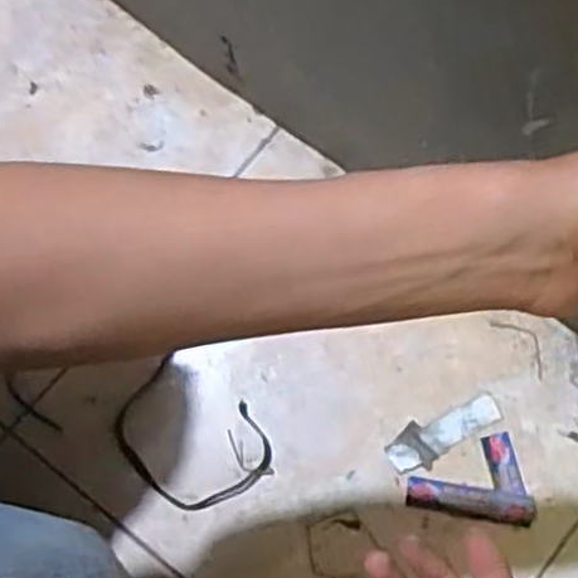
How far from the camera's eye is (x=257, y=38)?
66.4cm

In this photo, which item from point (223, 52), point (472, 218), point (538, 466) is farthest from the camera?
point (223, 52)

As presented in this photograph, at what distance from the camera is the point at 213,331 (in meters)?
0.352

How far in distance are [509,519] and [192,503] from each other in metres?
0.249

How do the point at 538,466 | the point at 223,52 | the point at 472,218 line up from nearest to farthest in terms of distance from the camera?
the point at 472,218 → the point at 538,466 → the point at 223,52

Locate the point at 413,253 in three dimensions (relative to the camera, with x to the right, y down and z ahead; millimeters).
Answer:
(48, -13, 330)

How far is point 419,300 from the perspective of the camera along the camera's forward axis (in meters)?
0.340

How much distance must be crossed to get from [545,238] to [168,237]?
0.471 ft

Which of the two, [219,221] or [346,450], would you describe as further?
[346,450]

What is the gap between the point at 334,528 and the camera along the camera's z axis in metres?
0.651

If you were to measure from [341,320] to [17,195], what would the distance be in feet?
0.437

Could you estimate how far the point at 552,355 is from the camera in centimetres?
67.6

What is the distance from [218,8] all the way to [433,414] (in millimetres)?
348

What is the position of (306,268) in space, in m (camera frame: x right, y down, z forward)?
(0.007, -0.007, 0.332)

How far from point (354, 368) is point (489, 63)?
0.291m

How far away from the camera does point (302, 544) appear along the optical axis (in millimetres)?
649

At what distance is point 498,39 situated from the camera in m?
0.450

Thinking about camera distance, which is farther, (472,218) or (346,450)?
(346,450)

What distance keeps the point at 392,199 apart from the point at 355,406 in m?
0.372

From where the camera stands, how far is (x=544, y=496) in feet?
2.105

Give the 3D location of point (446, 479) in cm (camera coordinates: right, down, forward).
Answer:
(12.5, 15.1, 65.2)

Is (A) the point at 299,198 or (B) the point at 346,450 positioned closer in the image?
(A) the point at 299,198

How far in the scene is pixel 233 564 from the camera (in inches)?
25.45
